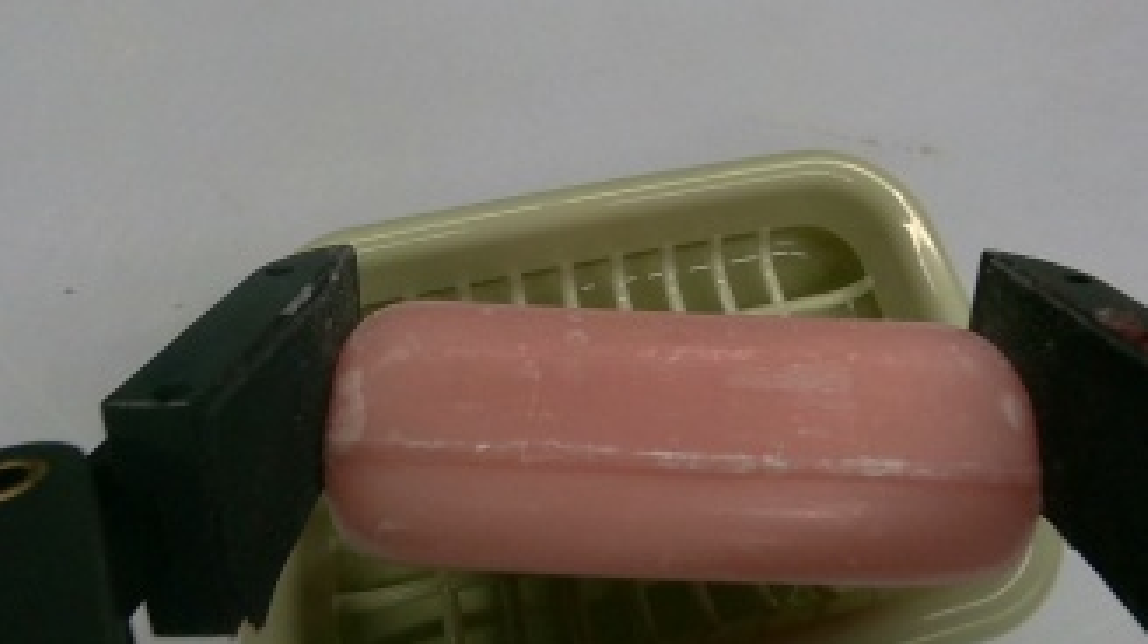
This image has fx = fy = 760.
<question>Teleop here, how wide is the pink soap bar so I can set the jaws?</question>
<answer>Roughly 2.7 cm</answer>
<question>Depth estimate for the pink soap bar, please.</question>
<answer>Roughly 7.6 cm</answer>
<question>What is the real-world size of the pink soap bar at its longest?</question>
<answer>Roughly 7.3 cm</answer>
